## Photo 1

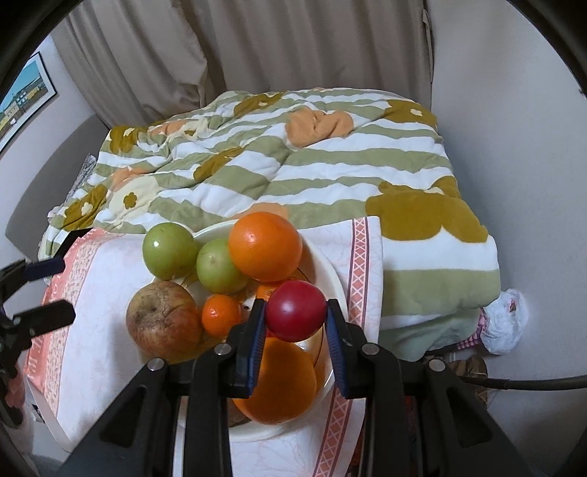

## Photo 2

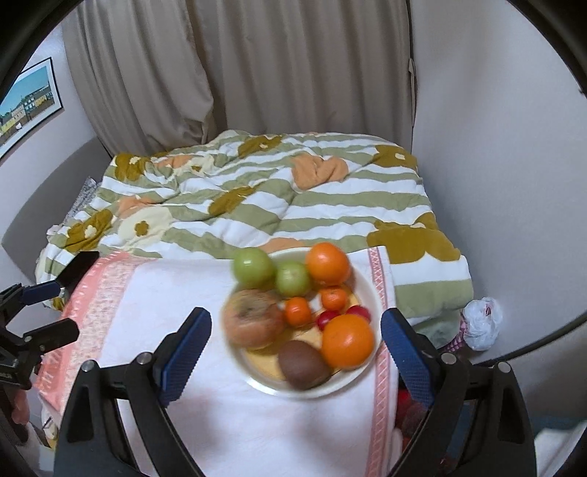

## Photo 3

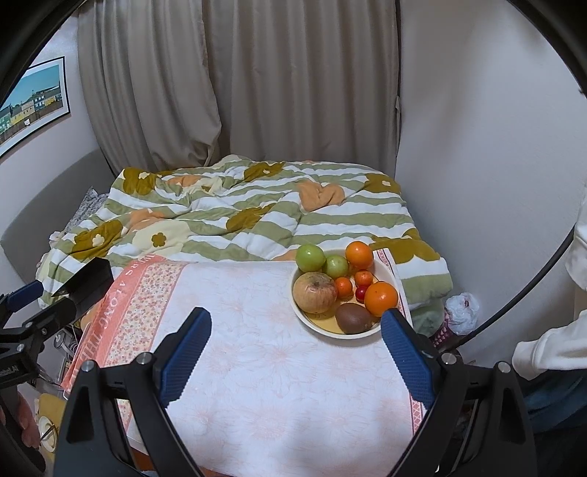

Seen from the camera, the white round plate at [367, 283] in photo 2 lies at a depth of 27.7cm.
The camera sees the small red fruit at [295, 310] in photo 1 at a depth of 10.5cm.
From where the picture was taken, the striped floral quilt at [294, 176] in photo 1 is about 58.1cm away.
